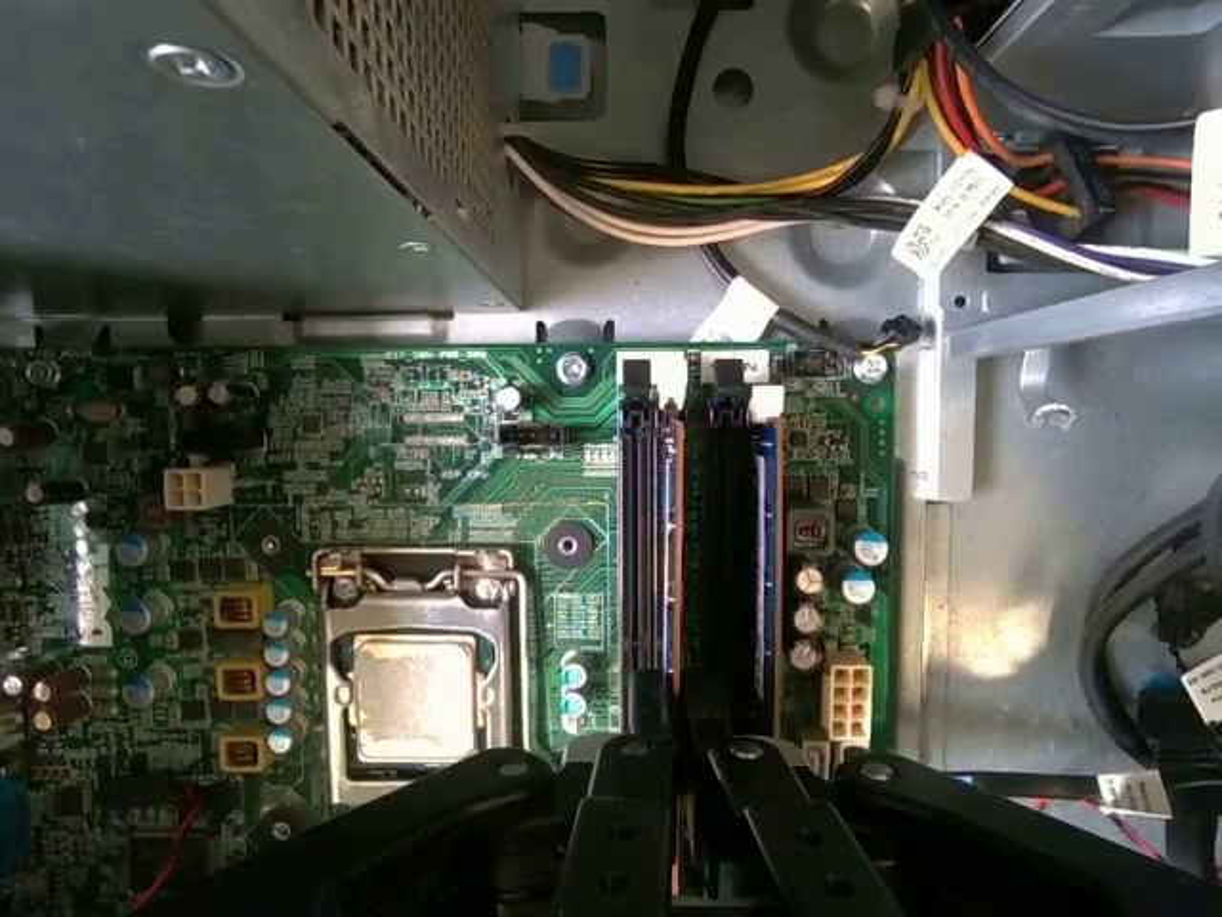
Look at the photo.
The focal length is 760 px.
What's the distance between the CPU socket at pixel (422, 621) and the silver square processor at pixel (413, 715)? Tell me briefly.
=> approx 2.4 cm
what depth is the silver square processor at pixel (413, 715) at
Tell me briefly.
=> 18.7 cm or so.
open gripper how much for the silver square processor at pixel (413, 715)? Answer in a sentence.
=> I'd put it at 3.0 cm.
